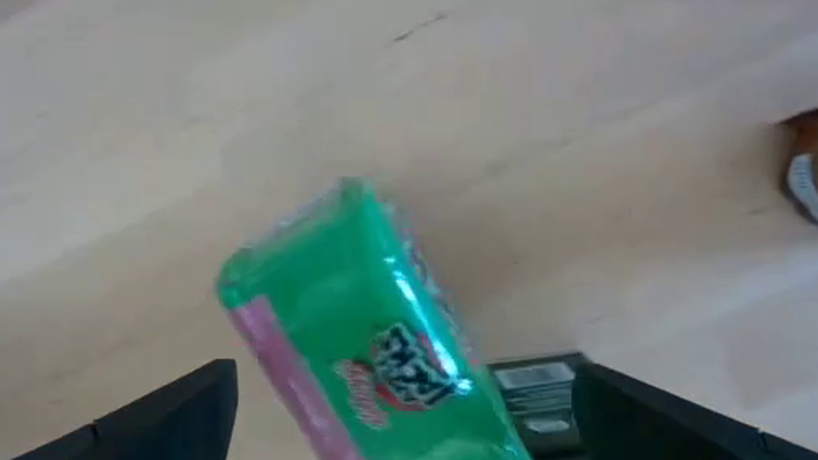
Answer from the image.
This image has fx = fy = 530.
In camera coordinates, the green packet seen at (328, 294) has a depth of 10.4 cm.
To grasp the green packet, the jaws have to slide left.
